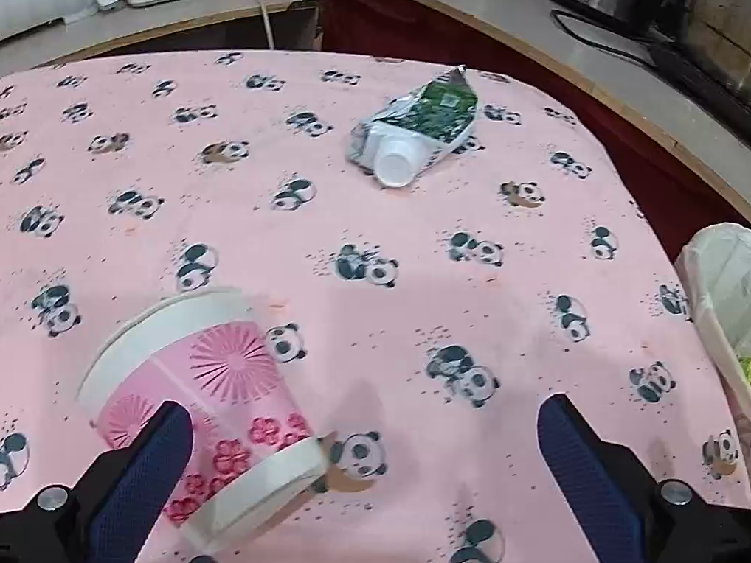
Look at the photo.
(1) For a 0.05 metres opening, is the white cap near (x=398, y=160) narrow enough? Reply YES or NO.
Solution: YES
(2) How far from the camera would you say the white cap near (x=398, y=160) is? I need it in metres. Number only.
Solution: 0.282
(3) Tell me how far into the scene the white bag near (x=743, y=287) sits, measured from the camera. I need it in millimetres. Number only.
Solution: 352
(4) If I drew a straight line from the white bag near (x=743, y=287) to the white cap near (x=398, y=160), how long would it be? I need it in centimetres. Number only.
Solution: 39.3
